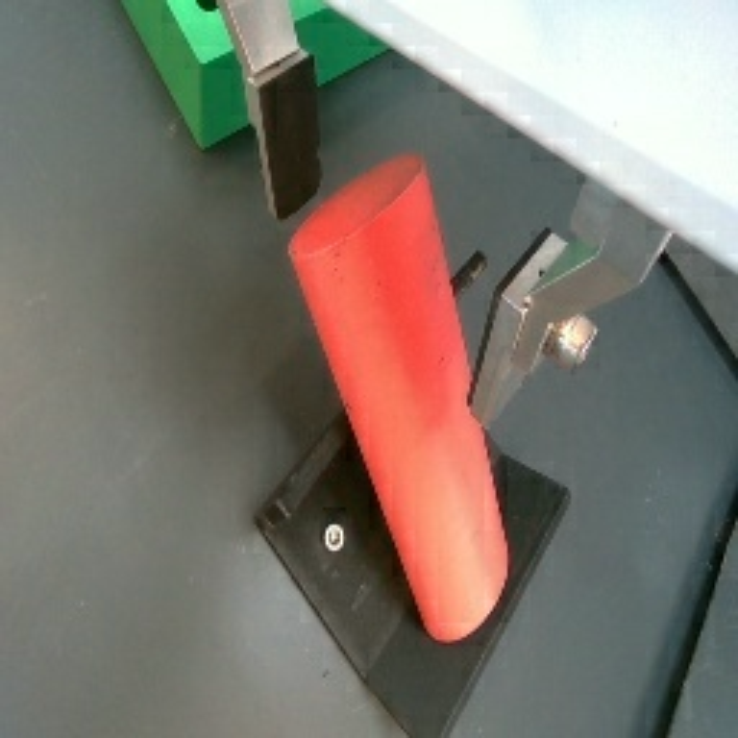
Question: Range to point <627, 454> in centimeters? Answer in a sentence.
Answer: The depth is 29.8 cm.

Question: Range to the rod @ <390, 376> in centimeters? Answer in a sentence.
Answer: The depth is 14.5 cm.

Question: Range to point <456, 390> in centimeters? Answer in a sentence.
Answer: The depth is 16.1 cm.

Question: Range to point <59, 108> in centimeters? Answer in a sentence.
Answer: The depth is 22.6 cm.

